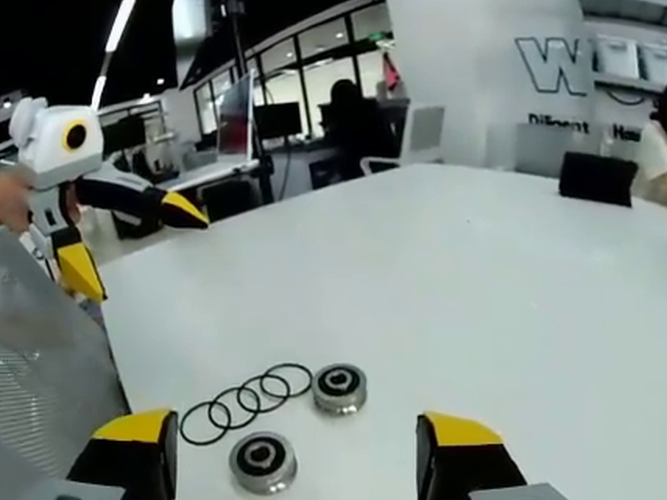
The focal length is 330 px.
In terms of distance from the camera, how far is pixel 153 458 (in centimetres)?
6.4

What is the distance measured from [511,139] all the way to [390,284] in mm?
2262

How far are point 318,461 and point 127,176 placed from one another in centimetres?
28.9

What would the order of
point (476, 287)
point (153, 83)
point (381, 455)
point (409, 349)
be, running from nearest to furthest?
point (381, 455) → point (409, 349) → point (476, 287) → point (153, 83)

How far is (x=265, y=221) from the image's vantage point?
27.46 inches

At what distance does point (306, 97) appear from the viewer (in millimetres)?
3982

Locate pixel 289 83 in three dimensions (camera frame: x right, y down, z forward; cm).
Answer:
(-55.8, -227.1, 405.1)

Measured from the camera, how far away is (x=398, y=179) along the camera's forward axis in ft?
3.28

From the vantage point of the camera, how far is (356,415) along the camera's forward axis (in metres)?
0.22

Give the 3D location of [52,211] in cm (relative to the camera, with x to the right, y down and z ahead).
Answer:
(-21.9, -3.2, 18.9)

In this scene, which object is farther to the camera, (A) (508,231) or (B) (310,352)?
(A) (508,231)

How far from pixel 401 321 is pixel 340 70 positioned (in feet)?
12.71

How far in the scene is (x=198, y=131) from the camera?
4.65 m

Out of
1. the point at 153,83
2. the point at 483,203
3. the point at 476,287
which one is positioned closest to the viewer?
the point at 476,287

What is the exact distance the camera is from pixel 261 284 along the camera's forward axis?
0.43 m

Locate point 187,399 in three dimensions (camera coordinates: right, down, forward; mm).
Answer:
(-120, 128, 239)

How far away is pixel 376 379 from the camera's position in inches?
10.06

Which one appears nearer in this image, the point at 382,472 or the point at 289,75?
the point at 382,472

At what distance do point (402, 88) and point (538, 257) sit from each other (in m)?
2.43

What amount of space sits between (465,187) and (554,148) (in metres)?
1.70

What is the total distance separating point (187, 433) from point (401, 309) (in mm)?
244

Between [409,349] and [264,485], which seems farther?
[409,349]

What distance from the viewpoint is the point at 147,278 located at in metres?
0.48
